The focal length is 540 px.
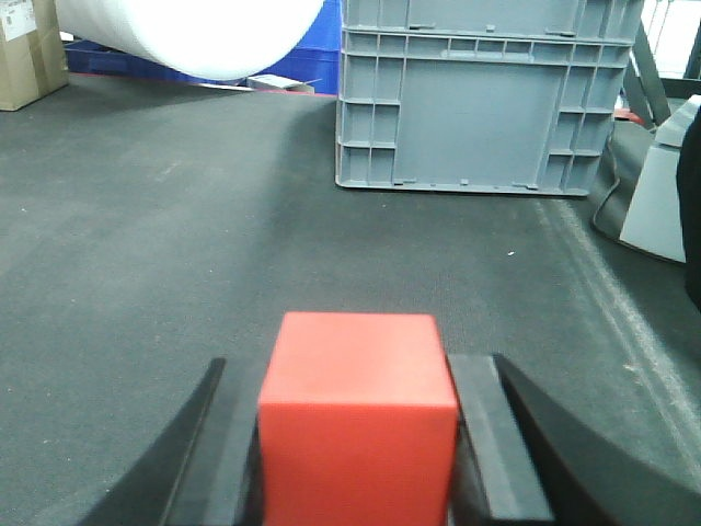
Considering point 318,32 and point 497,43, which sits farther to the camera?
point 318,32

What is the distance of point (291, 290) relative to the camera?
0.582 metres

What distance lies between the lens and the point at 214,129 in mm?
1063

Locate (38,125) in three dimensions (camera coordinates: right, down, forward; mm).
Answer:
(-589, -225, 1033)

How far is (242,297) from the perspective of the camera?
56.7cm

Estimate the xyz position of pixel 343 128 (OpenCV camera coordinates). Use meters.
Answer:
(-0.011, -0.164, 0.767)

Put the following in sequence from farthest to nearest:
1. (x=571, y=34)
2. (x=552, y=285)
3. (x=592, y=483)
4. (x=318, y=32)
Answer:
(x=318, y=32) → (x=571, y=34) → (x=552, y=285) → (x=592, y=483)

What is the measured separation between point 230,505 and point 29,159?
957mm

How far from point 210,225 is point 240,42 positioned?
668 millimetres

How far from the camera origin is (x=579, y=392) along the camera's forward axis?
18.25 inches

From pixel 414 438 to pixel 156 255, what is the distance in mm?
590

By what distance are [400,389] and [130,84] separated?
143.1cm

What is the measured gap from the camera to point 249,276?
602mm

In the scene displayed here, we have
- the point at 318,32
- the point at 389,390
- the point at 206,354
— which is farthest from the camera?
the point at 318,32

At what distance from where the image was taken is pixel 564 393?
461 millimetres

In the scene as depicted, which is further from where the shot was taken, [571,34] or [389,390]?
[571,34]

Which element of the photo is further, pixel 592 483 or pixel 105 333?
pixel 105 333

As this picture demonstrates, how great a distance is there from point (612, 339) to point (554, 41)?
415 millimetres

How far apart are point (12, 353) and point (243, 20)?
0.934 m

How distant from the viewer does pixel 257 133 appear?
105.4 cm

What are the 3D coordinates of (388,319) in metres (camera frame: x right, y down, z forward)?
(0.008, 0.016, 0.114)

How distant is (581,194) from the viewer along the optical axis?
32.48 inches

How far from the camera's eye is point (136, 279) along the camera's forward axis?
586mm
